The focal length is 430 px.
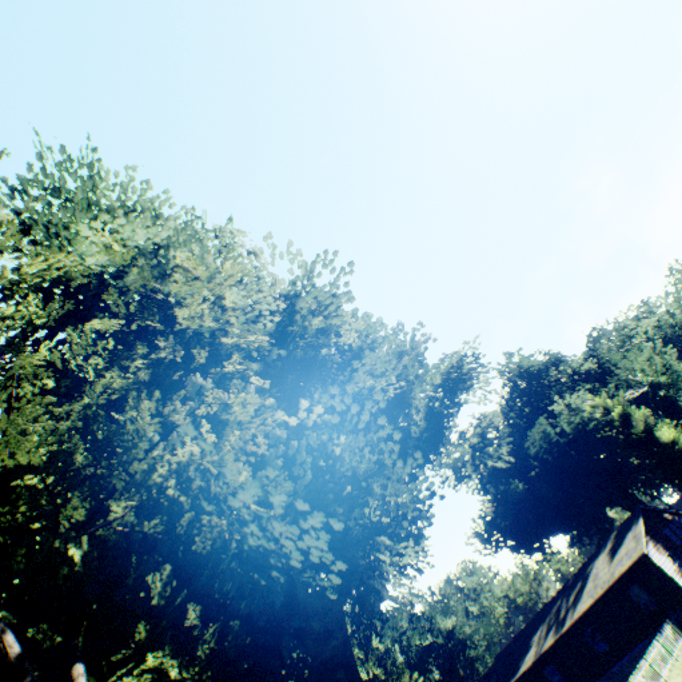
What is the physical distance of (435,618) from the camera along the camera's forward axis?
60.8m

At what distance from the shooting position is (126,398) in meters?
17.0

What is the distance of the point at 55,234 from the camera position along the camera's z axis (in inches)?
663

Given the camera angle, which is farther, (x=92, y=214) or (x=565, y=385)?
(x=565, y=385)

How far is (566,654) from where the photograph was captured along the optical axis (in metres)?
30.0

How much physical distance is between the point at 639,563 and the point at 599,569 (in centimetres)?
393

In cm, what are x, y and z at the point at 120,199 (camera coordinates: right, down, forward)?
(-1186, -761, 2452)

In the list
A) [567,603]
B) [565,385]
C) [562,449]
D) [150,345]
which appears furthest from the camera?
[565,385]

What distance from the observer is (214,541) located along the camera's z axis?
46.9 ft

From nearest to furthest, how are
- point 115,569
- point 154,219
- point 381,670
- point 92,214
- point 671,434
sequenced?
1. point 115,569
2. point 92,214
3. point 154,219
4. point 671,434
5. point 381,670

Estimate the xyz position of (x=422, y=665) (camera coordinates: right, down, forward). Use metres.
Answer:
(10.65, 42.23, 53.22)

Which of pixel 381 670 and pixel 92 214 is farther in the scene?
pixel 381 670

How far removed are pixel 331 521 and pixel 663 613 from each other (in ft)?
92.5

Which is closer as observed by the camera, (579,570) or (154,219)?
(154,219)

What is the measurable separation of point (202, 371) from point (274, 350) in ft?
14.1

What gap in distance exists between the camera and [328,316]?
3036cm

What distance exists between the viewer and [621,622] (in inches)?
1082

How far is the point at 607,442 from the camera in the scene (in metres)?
40.8

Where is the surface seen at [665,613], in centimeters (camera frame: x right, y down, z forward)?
(2115, 1779, 2565)

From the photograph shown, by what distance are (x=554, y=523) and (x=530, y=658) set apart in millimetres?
13655

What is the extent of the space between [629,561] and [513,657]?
15.7 meters

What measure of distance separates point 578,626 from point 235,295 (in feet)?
110

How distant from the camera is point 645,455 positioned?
34.9 meters
